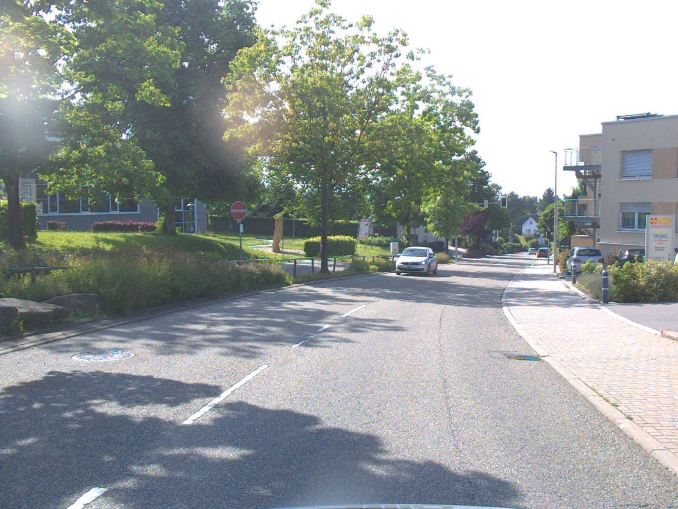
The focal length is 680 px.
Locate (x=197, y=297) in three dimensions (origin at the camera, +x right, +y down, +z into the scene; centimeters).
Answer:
(-364, 106, 1773)

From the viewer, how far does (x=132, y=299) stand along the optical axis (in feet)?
45.3

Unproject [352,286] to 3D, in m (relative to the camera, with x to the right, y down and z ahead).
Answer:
(0.51, 1.11, 25.07)

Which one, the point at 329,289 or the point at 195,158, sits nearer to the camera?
the point at 329,289

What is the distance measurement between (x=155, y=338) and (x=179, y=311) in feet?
13.1

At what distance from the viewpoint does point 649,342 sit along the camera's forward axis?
435 inches

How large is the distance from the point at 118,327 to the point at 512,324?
7.84 m

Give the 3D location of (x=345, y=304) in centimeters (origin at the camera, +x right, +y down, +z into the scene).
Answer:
(16, 123, 1768)

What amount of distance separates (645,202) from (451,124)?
43.2 feet

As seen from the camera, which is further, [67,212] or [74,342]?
[67,212]

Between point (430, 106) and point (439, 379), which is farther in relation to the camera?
point (430, 106)

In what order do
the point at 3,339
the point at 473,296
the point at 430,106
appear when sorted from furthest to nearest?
the point at 430,106, the point at 473,296, the point at 3,339

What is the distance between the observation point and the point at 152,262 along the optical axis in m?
16.1

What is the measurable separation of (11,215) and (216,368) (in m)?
23.3

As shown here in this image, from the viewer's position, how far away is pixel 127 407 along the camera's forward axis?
661 cm

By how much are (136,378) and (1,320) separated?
364 centimetres

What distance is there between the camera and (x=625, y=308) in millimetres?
17376

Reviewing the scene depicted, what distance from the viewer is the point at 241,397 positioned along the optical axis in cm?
706

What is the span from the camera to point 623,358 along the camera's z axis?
9508 mm

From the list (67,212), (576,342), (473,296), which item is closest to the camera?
(576,342)

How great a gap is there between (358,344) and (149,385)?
4085 mm

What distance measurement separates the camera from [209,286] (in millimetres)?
17822

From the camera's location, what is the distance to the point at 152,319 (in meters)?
13.6
